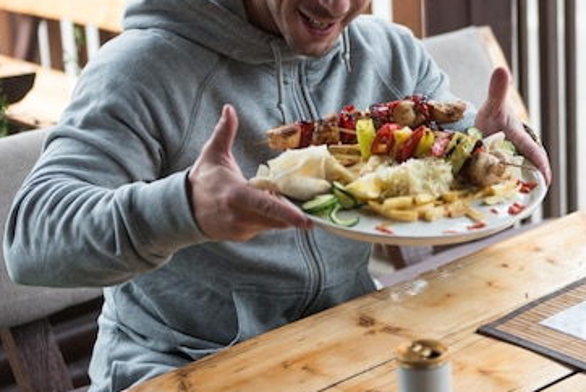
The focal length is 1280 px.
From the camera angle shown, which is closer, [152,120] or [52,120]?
[152,120]

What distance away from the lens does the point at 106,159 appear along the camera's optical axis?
5.58 feet

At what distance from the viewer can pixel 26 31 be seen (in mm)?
5046

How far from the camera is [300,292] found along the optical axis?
1921 millimetres

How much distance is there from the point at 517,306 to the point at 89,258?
0.58 meters

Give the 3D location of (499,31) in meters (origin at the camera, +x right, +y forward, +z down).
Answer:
(0.55, 3.40, -0.44)

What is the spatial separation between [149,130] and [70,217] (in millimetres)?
248

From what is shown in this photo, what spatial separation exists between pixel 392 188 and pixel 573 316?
302 mm

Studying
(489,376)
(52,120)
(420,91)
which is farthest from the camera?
(52,120)

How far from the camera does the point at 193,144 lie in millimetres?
1834

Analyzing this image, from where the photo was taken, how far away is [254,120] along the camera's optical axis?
1899 mm

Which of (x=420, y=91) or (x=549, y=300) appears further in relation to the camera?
(x=420, y=91)

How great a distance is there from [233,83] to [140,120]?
0.19 m

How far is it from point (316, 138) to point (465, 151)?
8.1 inches

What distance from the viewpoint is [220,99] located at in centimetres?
188

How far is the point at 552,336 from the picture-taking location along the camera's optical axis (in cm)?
161

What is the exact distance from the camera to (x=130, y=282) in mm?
1912

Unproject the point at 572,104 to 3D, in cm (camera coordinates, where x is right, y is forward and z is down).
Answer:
(72, 328, -24)

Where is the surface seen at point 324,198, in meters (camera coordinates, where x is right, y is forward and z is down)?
(0.04, 1.55, 0.00)

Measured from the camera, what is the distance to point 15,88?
305 centimetres

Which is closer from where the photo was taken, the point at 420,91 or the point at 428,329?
the point at 428,329

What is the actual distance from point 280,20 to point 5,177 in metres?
0.60

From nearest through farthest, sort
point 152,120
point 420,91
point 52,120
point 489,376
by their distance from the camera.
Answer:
point 489,376 → point 152,120 → point 420,91 → point 52,120
